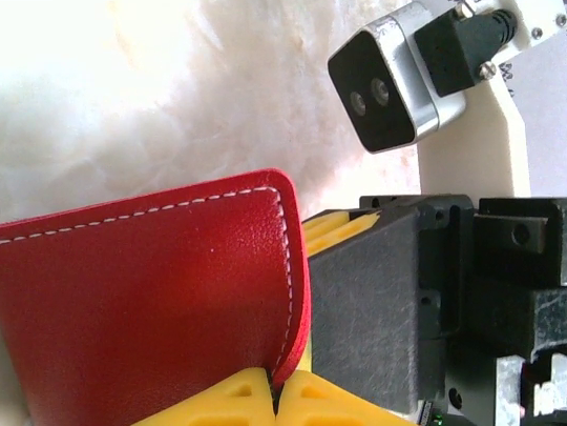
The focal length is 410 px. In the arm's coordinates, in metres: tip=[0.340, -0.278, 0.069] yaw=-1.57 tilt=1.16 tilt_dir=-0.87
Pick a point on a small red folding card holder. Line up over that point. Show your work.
Small red folding card holder: at (130, 302)
Spot straight below the gripper: (114, 374)
Gap right in the image ≈ -0.025 m, after correcting for the viewing angle (in raw pixels, the point is right of the landing spot)
Gap up in the image ≈ 0.020 m
Image right, in the arm's axes = (cos(yaw), sin(yaw)) = (cos(-1.57), sin(-1.57)) = (0.001, -1.000)
Image up, in the arm's axes = (-sin(yaw), cos(yaw)) = (1.000, 0.001)
Move = gap right × image right + gap up × image up = -0.025 × (0.001, -1.000) + 0.020 × (1.000, 0.001) = (0.020, 0.025) m
Goal = tip + move = (0.340, -0.278) + (0.020, 0.025) = (0.360, -0.253) m
Distance to move = √(0.020² + 0.025²) = 0.032 m
Lined up before the move (within 0.02 m)? 0.032 ≥ 0.02, so no
